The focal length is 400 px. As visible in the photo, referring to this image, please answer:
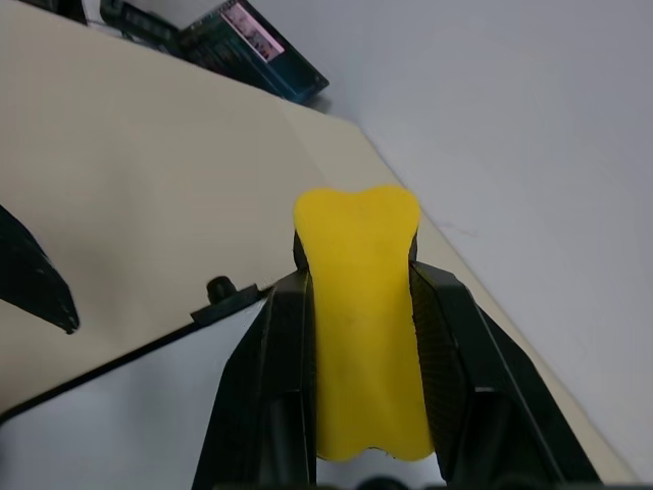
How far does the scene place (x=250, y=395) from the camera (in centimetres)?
6.2

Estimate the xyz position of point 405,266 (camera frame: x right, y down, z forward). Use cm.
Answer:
(2.0, 0.5, 9.5)

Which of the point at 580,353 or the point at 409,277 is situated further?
the point at 580,353

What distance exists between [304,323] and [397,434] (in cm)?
3.2

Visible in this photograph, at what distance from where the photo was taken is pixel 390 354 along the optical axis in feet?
0.283

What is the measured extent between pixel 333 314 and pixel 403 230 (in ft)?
0.094

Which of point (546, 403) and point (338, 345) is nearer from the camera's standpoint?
point (546, 403)

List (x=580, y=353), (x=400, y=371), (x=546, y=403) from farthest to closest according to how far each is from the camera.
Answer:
(x=580, y=353)
(x=400, y=371)
(x=546, y=403)

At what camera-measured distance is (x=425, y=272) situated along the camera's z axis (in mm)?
90

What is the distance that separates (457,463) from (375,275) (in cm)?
4.1

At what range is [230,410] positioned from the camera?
0.061 metres

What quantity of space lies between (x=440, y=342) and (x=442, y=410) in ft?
0.041

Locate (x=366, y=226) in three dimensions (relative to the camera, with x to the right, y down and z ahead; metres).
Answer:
(0.011, -0.005, 0.101)

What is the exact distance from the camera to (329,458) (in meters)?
0.081

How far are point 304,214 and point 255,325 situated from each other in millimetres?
37

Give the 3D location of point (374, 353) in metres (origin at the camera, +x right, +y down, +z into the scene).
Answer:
(0.012, 0.023, 0.086)

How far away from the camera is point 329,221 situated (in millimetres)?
101

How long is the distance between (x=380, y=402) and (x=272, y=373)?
0.101ft

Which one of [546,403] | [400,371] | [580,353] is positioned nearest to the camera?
[546,403]

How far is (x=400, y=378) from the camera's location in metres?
0.085

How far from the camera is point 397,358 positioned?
0.086 m

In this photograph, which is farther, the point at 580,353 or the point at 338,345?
the point at 580,353

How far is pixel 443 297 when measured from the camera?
0.075m
